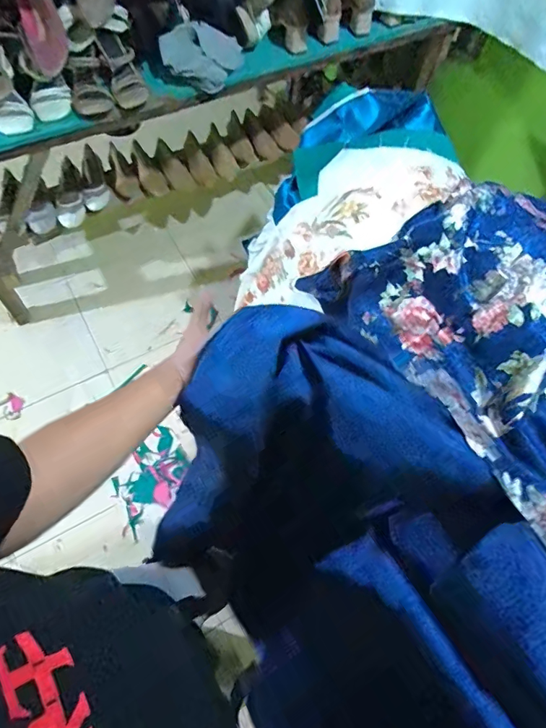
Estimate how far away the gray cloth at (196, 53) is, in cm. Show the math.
Opposite edges: (161, 35), (229, 74)
Physical size ≈ 19.3 cm
Size in pixels = √((229 - 161)² + (74 - 35)²) = 78 px
Focal length ≈ 440 px
Distance from the camera = focal length · physical size / size in pixels = 440 · 19.3 / 78 = 108.9 cm
